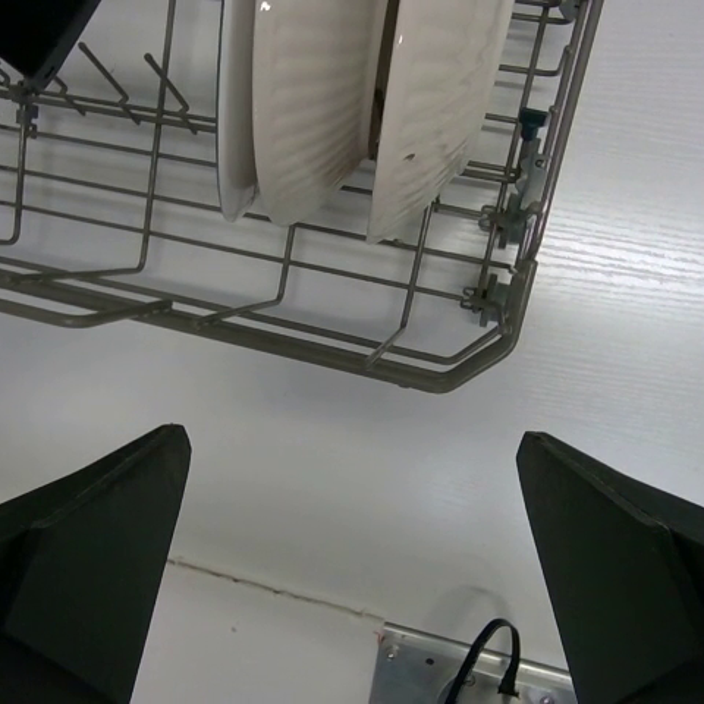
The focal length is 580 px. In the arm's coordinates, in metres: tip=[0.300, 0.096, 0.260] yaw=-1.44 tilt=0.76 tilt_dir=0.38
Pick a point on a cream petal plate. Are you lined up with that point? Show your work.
Cream petal plate: pixel (317, 47)
Going straight down, the gripper lands at: (413, 371)
Offset right in the image ~ -0.027 m
Offset up in the image ~ 0.125 m
Image right, in the arm's axes = (cos(yaw), sin(yaw)) = (cos(-1.44), sin(-1.44)) = (0.130, -0.991)
Image up, in the arm's axes = (-sin(yaw), cos(yaw)) = (0.991, 0.130)
Move = offset right * image right + offset up * image up = -0.027 * (0.130, -0.991) + 0.125 * (0.991, 0.130) = (0.120, 0.043) m
Goal = tip + move = (0.300, 0.096) + (0.120, 0.043) = (0.420, 0.139) m
Distance to move = sqrt(0.120**2 + 0.043**2) = 0.127 m
Lined up (within 0.02 m)? 0.127 >= 0.02, so no
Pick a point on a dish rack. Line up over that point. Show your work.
Dish rack: pixel (474, 282)
Going straight down, the gripper lands at: (413, 371)
Offset right in the image ~ 0.024 m
Offset up in the image ~ 0.041 m
Image right, in the arm's axes = (cos(yaw), sin(yaw)) = (cos(-1.44), sin(-1.44)) = (0.130, -0.991)
Image up, in the arm's axes = (-sin(yaw), cos(yaw)) = (0.991, 0.130)
Move = offset right * image right + offset up * image up = 0.024 * (0.130, -0.991) + 0.041 * (0.991, 0.130) = (0.044, -0.018) m
Goal = tip + move = (0.300, 0.096) + (0.044, -0.018) = (0.344, 0.078) m
Distance to move = sqrt(0.044**2 + (-0.018)**2) = 0.048 m
Lined up before the move (within 0.02 m)? 0.048 >= 0.02, so no
